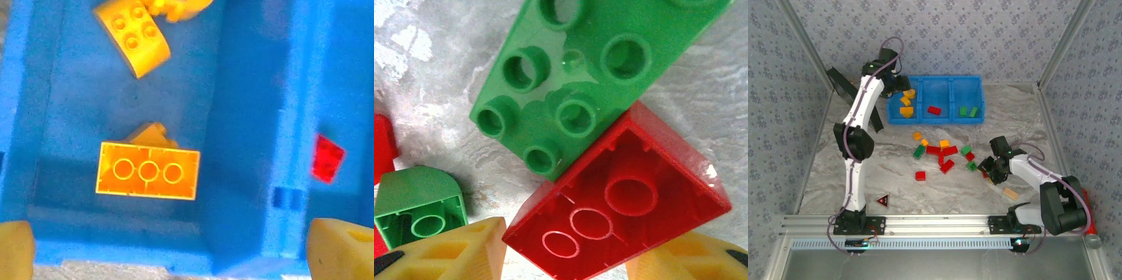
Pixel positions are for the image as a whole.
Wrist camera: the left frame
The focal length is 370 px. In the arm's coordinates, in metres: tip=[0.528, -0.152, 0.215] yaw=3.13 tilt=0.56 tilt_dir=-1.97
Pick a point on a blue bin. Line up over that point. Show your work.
Blue bin: at (11, 67)
Going straight down, the gripper lands at: (118, 174)
Error right in the picture ≈ -0.054 m
Error up in the picture ≈ 0.056 m
Picture right, in the arm's axes = (cos(yaw), sin(yaw)) = (cos(3.13), sin(3.13)) = (-1.000, 0.012)
Picture up, in the arm's axes = (-sin(yaw), cos(yaw)) = (-0.012, -1.000)
Move = error right * picture right + error up * picture up = -0.054 * (-1.000, 0.012) + 0.056 * (-0.012, -1.000) = (0.053, -0.057) m
Goal = tip + move = (0.528, -0.152) + (0.053, -0.057) = (0.581, -0.209) m
Length of the move = sqrt(0.053^2 + (-0.057)^2) = 0.078 m
Lined up before the move (within 0.02 m)? 0.078 >= 0.02, so no
